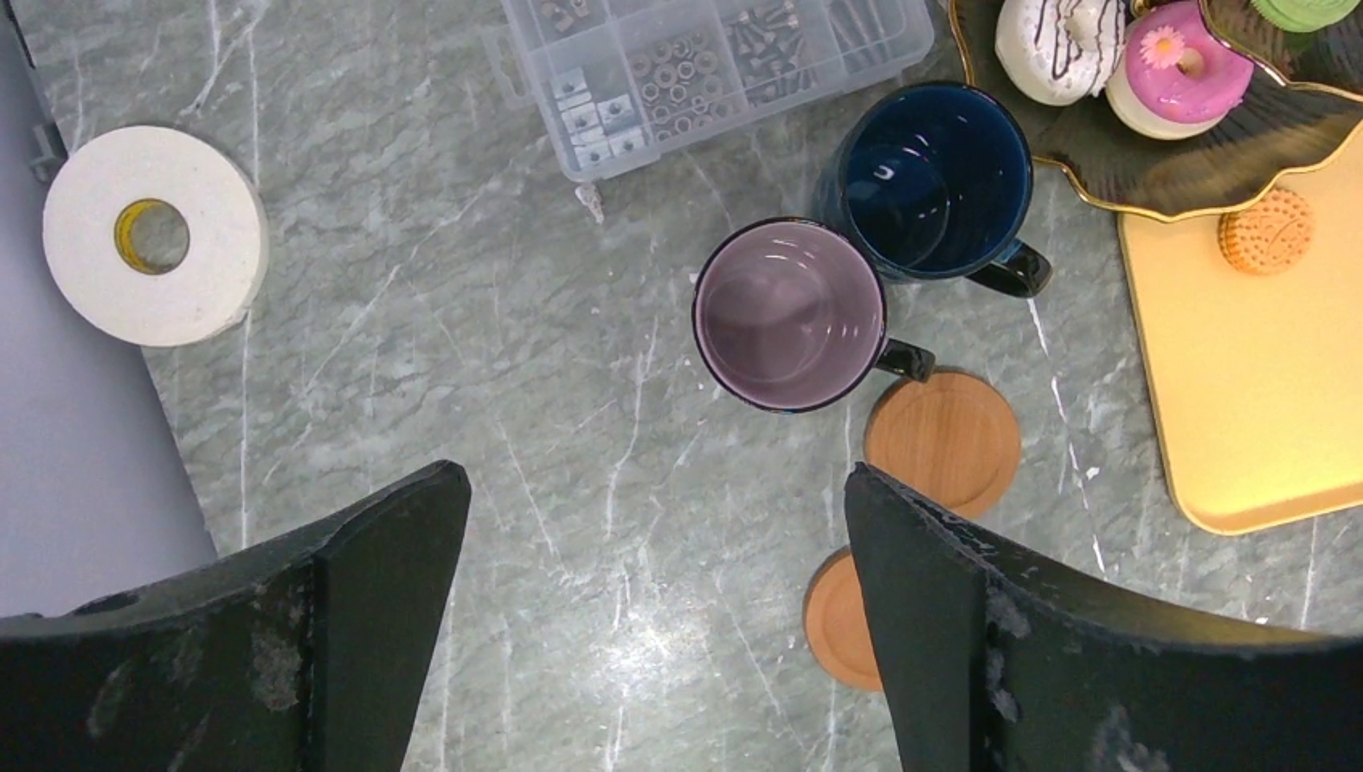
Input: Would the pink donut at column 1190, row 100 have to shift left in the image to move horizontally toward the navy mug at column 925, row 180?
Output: yes
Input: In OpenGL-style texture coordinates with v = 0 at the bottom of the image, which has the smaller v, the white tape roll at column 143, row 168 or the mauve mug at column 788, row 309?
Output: the mauve mug
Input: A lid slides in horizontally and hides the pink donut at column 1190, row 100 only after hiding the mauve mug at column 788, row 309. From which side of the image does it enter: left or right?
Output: left
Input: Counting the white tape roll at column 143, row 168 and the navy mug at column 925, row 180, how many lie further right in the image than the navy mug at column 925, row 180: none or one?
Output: none
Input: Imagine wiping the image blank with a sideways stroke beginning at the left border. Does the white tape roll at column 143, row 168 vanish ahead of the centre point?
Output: yes
